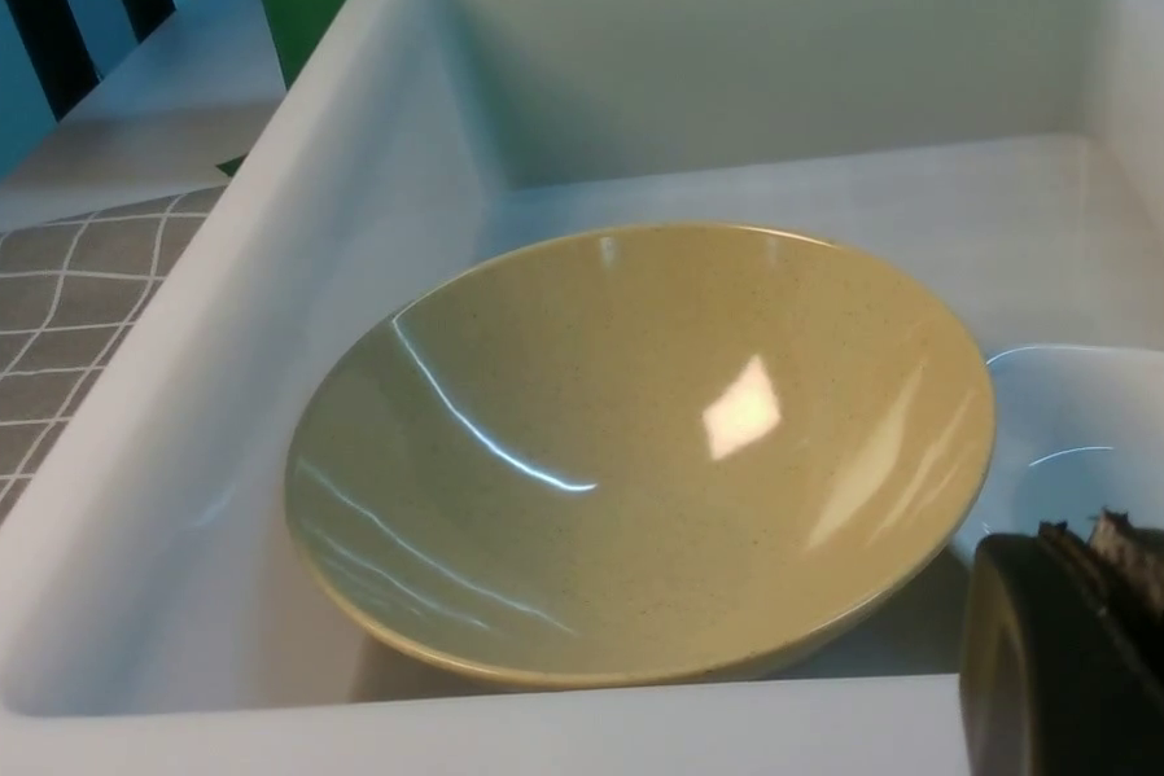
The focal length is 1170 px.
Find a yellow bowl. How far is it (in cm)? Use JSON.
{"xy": [643, 447], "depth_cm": 44.7}
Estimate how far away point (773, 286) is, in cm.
45.0
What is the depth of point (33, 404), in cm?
56.5
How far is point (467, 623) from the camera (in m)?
0.359
